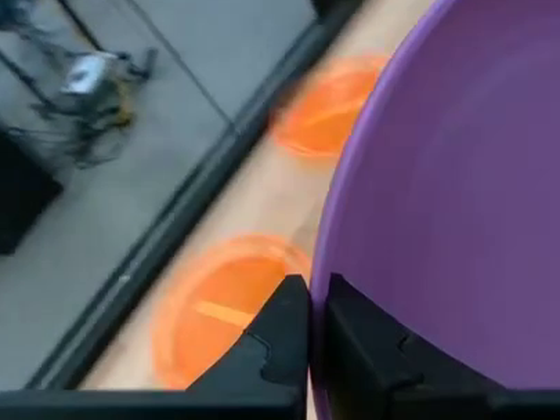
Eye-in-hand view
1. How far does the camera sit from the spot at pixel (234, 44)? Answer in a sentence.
From where the picture was taken, the spot at pixel (234, 44) is about 2.72 m away.
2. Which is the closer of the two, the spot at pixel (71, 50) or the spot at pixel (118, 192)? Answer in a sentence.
Of the spot at pixel (118, 192) and the spot at pixel (71, 50), the one nearer the lens is the spot at pixel (118, 192).
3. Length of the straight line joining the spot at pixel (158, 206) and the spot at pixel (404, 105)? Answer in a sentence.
Measured point to point, the spot at pixel (158, 206) and the spot at pixel (404, 105) are 2.05 m apart.
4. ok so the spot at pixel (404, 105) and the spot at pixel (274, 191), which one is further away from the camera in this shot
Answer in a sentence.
Comparing the spot at pixel (274, 191) and the spot at pixel (404, 105), the more distant object is the spot at pixel (274, 191).
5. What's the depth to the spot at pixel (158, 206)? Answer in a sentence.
From the lens, the spot at pixel (158, 206) is about 2.07 m away.
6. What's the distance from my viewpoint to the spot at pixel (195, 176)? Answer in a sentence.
From the viewpoint of this photo, the spot at pixel (195, 176) is 2.09 m away.
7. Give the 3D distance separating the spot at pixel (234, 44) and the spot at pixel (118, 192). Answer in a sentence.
The spot at pixel (234, 44) and the spot at pixel (118, 192) are 1.16 m apart.
